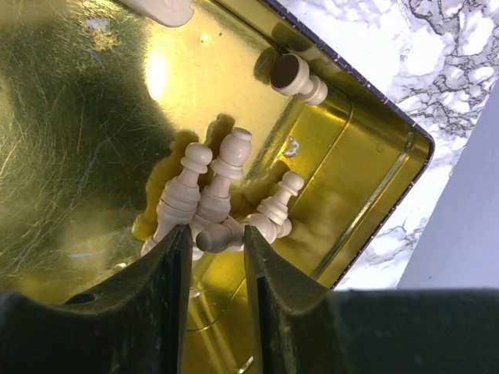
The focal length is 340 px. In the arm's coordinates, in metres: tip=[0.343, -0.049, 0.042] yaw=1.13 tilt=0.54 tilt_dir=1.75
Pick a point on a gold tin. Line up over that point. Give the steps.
Gold tin: pixel (37, 132)
Going straight down, the gripper lands at: (216, 231)
Offset right in the image ≈ -0.057 m
Offset up in the image ≈ 0.050 m
Image right, in the arm's axes = (cos(yaw), sin(yaw)) = (cos(1.13), sin(1.13)) = (0.427, 0.904)
Image up, in the arm's axes = (-sin(yaw), cos(yaw)) = (-0.904, 0.427)
Move = offset right × image right + offset up × image up = -0.057 × (0.427, 0.904) + 0.050 × (-0.904, 0.427) = (-0.070, -0.030) m
Goal = tip + move = (0.343, -0.049) + (-0.070, -0.030) = (0.273, -0.079) m
Length of the move = √((-0.070)² + (-0.030)²) = 0.076 m
Lined up to begin with (within 0.02 m)? 0.076 ≥ 0.02, so no
